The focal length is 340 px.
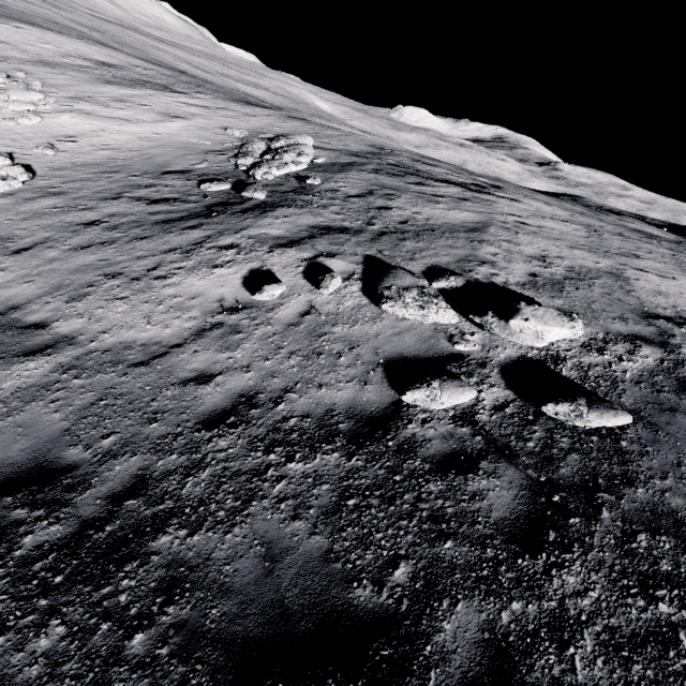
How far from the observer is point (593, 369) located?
5977 millimetres

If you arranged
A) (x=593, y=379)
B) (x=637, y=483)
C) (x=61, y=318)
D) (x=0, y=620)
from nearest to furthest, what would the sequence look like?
(x=0, y=620) < (x=637, y=483) < (x=593, y=379) < (x=61, y=318)

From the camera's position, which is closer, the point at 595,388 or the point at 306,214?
the point at 595,388

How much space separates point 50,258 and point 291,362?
798 centimetres

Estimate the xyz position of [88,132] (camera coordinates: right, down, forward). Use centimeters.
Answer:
(-1196, -989, 1611)

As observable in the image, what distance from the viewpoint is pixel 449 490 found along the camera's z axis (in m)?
4.16

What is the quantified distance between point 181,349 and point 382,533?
188 inches

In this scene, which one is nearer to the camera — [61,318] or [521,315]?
[521,315]

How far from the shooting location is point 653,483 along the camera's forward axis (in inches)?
166

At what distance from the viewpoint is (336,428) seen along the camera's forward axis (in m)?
4.95

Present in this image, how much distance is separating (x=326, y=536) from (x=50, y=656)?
2.62m

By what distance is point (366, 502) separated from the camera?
4.07 metres

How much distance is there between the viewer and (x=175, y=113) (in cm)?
1962

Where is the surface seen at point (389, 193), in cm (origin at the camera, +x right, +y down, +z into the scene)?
(169, -540, 1240)

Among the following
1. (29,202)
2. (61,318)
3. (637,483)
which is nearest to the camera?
(637,483)

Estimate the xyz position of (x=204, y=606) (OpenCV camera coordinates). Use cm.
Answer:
(-134, 255, 332)

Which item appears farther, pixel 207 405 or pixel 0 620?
pixel 207 405

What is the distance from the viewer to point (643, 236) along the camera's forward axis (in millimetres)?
21250

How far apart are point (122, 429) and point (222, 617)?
10.1ft

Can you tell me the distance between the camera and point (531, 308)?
6.43 metres

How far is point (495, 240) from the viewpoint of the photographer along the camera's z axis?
33.5 ft

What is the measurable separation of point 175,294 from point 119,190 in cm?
763

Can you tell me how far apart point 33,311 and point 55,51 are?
2878cm
